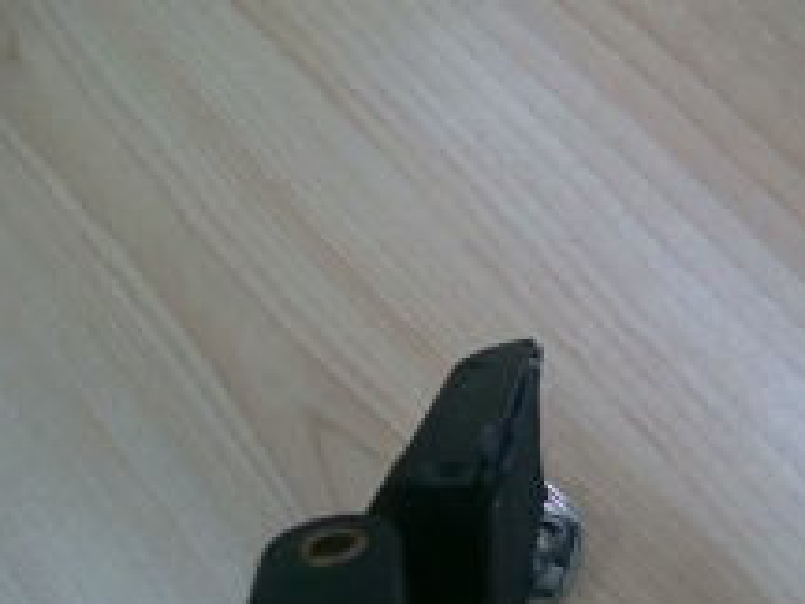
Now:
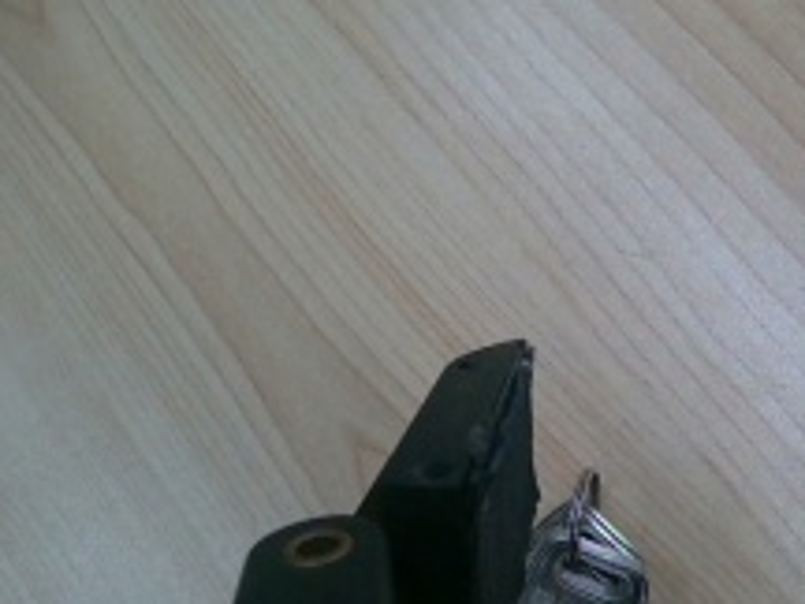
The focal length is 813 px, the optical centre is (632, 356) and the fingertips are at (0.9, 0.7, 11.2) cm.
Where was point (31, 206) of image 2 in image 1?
[8, 225]
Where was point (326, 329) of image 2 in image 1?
[284, 322]
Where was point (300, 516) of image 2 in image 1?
[264, 492]
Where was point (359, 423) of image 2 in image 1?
[317, 404]
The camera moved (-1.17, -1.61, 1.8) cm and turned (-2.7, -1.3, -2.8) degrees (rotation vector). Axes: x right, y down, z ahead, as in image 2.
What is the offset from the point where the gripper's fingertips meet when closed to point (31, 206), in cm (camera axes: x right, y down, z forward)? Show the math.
In image 1: (8, 225)
Lens distortion: small
Without the rotation = (8, 225) rotated by (2.7, 1.3, 2.8) degrees = (39, 158)
Shift in y = 158 − 206 = -48 px
Pixels from centre = 158 − 356 = -198 px
Depth = (focal length × move down − pixels from centre × move ahead) / shift = (813 × (-1.61) − (-198) × 1.8) / (-48) = (-1308.93 − (-356.4)) / (-48) = -952.53 / (-48) = 19.8 cm
Right of the camera ≈ -14.8 cm
Down from the camera ≈ -3.7 cm
Offset = (right, down, depth) − fingertips = (-14.8, -3.7, 19.8) − (0.9, 0.7, 11.2) = (-15.7, -4.4, 8.6) cm
Between the fingers? no
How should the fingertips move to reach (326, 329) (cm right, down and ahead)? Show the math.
In image 1: (284, 322)
Lens distortion: small
Without the rotation = (284, 322) rotated by (2.7, 1.3, 2.8) degrees = (307, 268)
Shift in y = 268 − 329 = -61 px
Pixels from centre = 268 − 356 = -88 px
Depth = (focal length × move down − pixels from centre × move ahead) / shift = (813 × (-1.61) − (-88) × 1.8) / (-61) = (-1308.93 − (-158.4)) / (-61) = -1150.53 / (-61) = 18.9 cm
Right of the camera = (x − centre x) × depth / focal length = (326 − 632) × 18.9 / 813 = -7.1 cm
Down from the camera = (y − centre y) × depth / focal length = (329 − 356) × 18.9 / 813 = -0.6 cm
Offset = (right, down, depth) − fingertips = (-7.1, -0.6, 18.9) − (0.9, 0.7, 11.2) = (-8.0, -1.3, 7.7) cm
Between the fingers? no
